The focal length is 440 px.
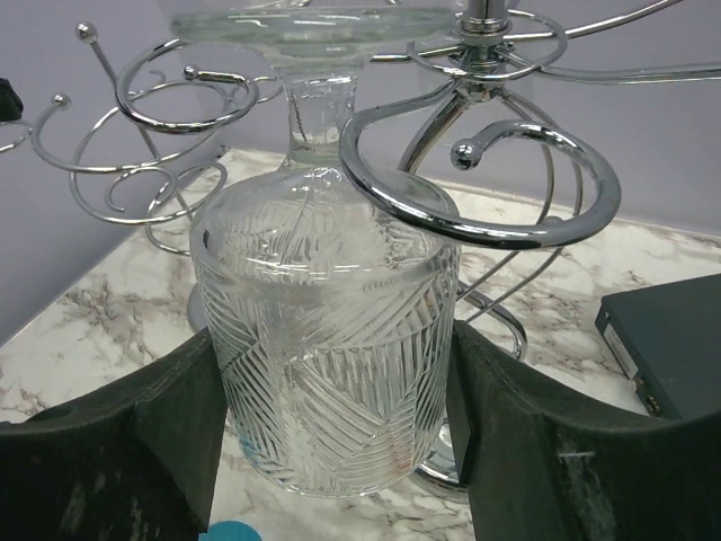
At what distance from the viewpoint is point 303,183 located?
96mm

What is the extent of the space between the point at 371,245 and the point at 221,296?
3.4 centimetres

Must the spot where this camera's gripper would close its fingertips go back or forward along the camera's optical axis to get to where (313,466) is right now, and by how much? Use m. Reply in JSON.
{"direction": "back", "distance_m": 0.039}

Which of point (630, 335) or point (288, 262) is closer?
point (288, 262)

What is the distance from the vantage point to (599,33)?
422mm

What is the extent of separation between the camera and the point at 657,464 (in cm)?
4.6

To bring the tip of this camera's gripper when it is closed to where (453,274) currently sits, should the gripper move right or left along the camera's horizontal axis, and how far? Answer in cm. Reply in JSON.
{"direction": "right", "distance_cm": 2.7}

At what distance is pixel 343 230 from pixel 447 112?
122mm

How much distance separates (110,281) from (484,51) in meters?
0.582

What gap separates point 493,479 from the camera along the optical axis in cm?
9.8

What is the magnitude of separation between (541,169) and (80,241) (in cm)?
65.2

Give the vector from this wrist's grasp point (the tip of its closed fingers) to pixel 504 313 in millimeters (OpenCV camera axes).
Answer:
(149, 22, 302)

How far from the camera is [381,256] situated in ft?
0.293

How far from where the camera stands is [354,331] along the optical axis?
91 mm

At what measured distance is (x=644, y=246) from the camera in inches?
19.57

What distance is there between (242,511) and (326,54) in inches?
15.22

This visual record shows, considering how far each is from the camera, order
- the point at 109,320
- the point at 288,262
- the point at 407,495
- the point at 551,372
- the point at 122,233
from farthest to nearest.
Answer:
1. the point at 122,233
2. the point at 109,320
3. the point at 551,372
4. the point at 407,495
5. the point at 288,262

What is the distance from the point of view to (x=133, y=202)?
2.299 feet

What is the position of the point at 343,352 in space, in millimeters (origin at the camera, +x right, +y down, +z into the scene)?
(-4, 17, 94)

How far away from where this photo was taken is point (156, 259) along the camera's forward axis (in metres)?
0.607

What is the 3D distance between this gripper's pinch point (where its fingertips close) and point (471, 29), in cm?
12.1

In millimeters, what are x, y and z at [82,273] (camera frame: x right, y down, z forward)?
(-399, -1, 620)

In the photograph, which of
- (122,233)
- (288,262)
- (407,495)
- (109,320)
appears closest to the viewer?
(288,262)

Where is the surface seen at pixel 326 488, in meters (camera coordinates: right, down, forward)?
(-0.010, 0.056, 0.114)

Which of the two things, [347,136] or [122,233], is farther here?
[122,233]

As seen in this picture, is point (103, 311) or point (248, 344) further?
point (103, 311)
